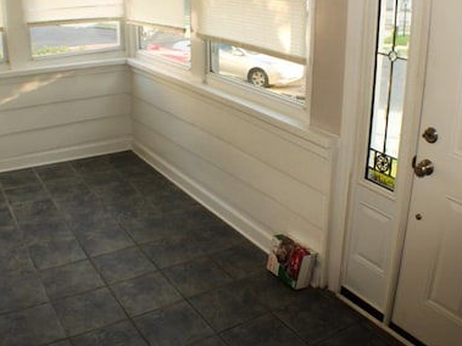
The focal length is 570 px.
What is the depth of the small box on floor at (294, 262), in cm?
322.5
